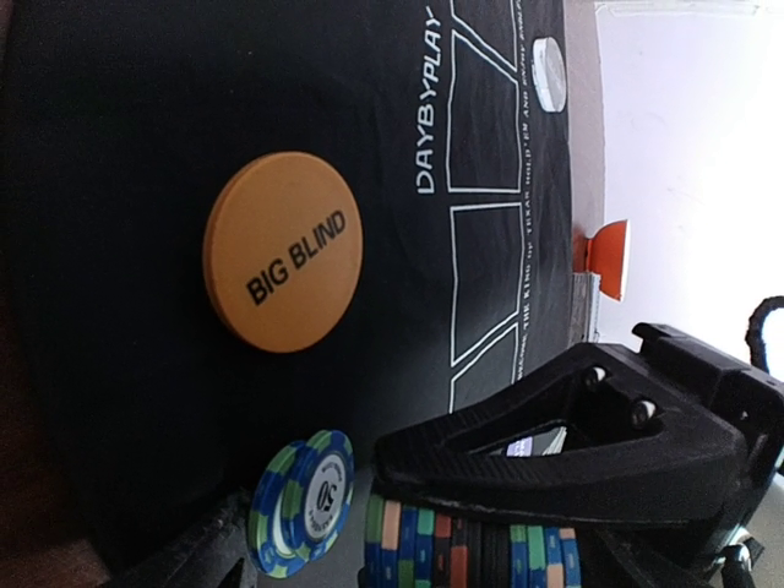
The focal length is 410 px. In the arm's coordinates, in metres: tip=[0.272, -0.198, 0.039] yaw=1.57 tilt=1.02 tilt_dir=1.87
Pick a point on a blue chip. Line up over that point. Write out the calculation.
Blue chip: at (320, 489)
Going straight down, the gripper lands at: (336, 486)
Error right in the picture ≈ -0.006 m
Error up in the picture ≈ 0.002 m
Picture right, in the arm's axes = (cos(yaw), sin(yaw)) = (cos(1.57), sin(1.57)) = (0.001, 1.000)
Picture up, in the arm's axes = (-sin(yaw), cos(yaw)) = (-1.000, 0.001)
Move = error right × picture right + error up × picture up = -0.006 × (0.001, 1.000) + 0.002 × (-1.000, 0.001) = (-0.002, -0.006) m
Goal = tip + move = (0.272, -0.198) + (-0.002, -0.006) = (0.270, -0.204) m
Length of the move = √((-0.002)² + (-0.006)²) = 0.006 m
Lined up to begin with (within 0.02 m)? 0.006 < 0.02, so yes
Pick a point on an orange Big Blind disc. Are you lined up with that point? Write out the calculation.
Orange Big Blind disc: at (284, 227)
Going straight down, the gripper lands at: (336, 486)
Error right in the picture ≈ -0.007 m
Error up in the picture ≈ 0.070 m
Picture right, in the arm's axes = (cos(yaw), sin(yaw)) = (cos(1.57), sin(1.57)) = (0.001, 1.000)
Picture up, in the arm's axes = (-sin(yaw), cos(yaw)) = (-1.000, 0.001)
Move = error right × picture right + error up × picture up = -0.007 × (0.001, 1.000) + 0.070 × (-1.000, 0.001) = (-0.070, -0.007) m
Goal = tip + move = (0.272, -0.198) + (-0.070, -0.007) = (0.202, -0.205) m
Length of the move = √((-0.070)² + (-0.007)²) = 0.070 m
Lined up (within 0.02 m)? 0.070 ≥ 0.02, so no
